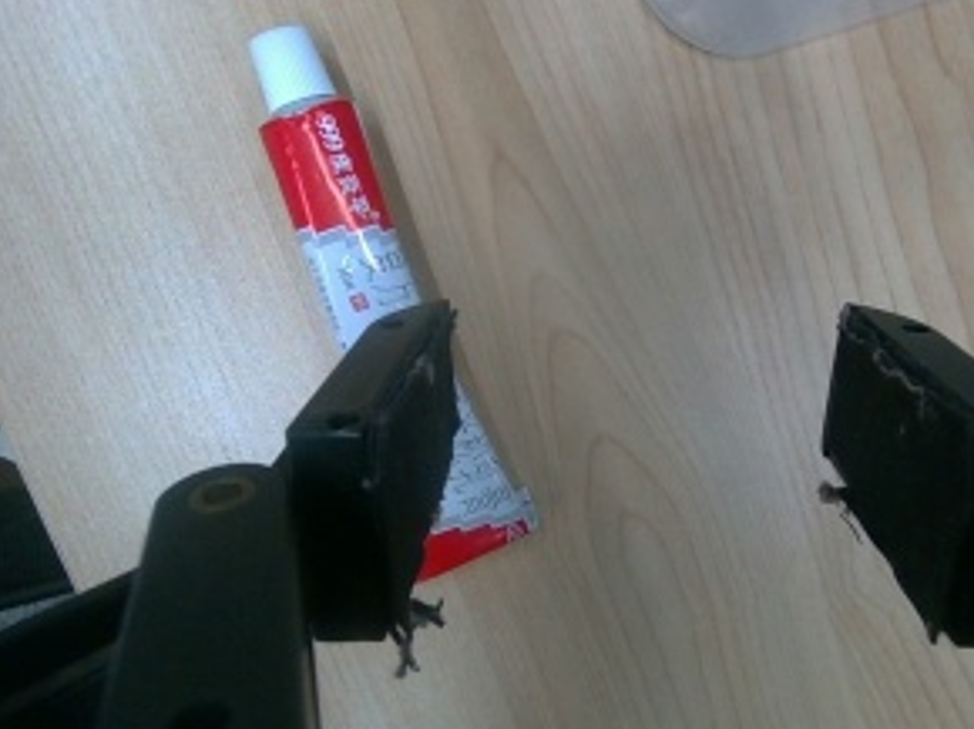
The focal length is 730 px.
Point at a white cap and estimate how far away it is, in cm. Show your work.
Pixel: (293, 65)
Edge pixels: (277, 27), (301, 100)
Apparent span = √((301 − 277)² + (100 − 27)²) = 77 px
Actual span ≈ 1.6 cm
Depth = focal length × actual span ÷ apparent span = 730 × 1.6 ÷ 77 = 15.2 cm
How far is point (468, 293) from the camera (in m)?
0.182
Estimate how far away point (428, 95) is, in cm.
17.7
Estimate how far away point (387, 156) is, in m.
0.176
